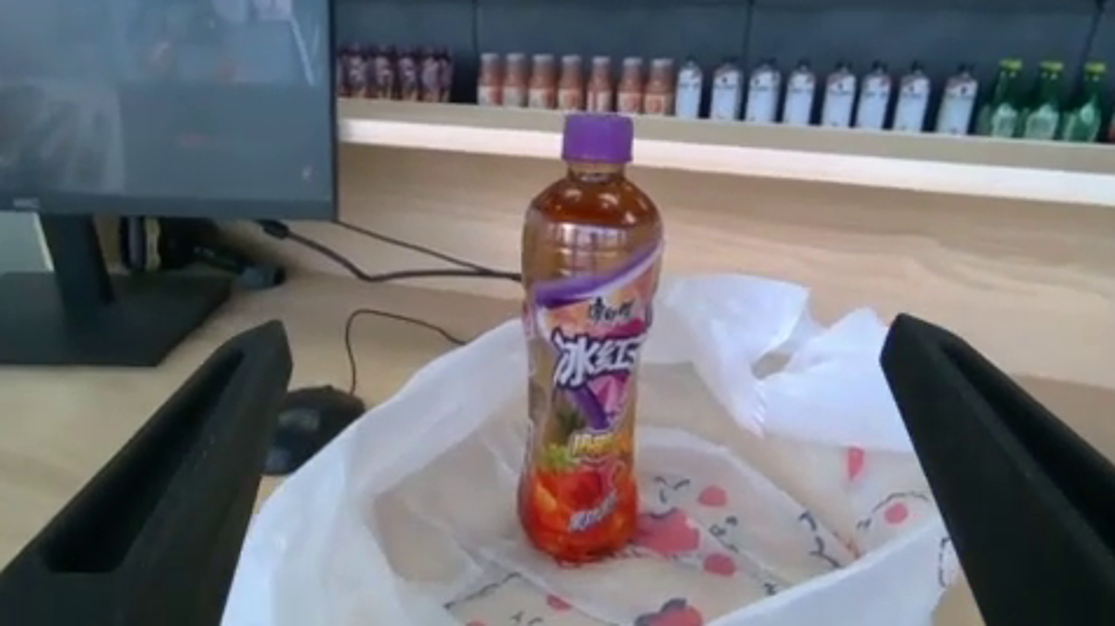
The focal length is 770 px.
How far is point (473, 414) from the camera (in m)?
0.411
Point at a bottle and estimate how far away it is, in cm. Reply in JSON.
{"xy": [587, 337], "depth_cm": 32.2}
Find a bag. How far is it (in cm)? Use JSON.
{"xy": [354, 585], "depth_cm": 31.6}
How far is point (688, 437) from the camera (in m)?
0.423
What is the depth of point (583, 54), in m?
2.085
